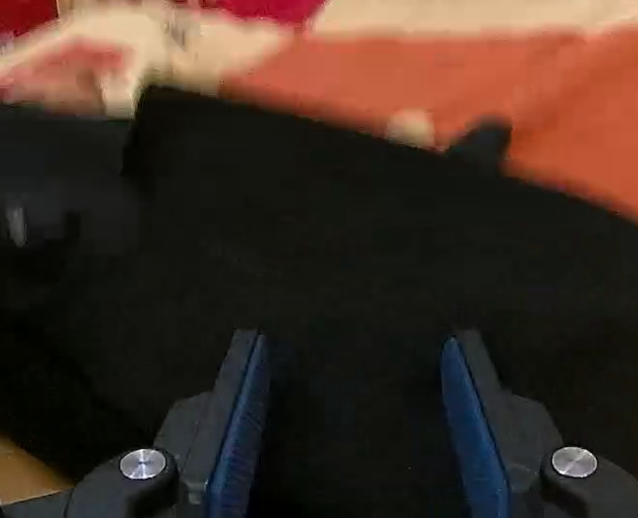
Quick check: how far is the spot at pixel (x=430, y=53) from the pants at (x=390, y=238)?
195mm
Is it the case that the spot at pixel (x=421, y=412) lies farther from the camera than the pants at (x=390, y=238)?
No
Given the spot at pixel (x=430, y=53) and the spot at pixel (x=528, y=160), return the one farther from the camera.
The spot at pixel (x=430, y=53)
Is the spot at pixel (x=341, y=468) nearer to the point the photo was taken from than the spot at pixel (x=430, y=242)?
Yes
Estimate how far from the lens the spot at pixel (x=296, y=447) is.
126mm
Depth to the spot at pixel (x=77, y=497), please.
73mm
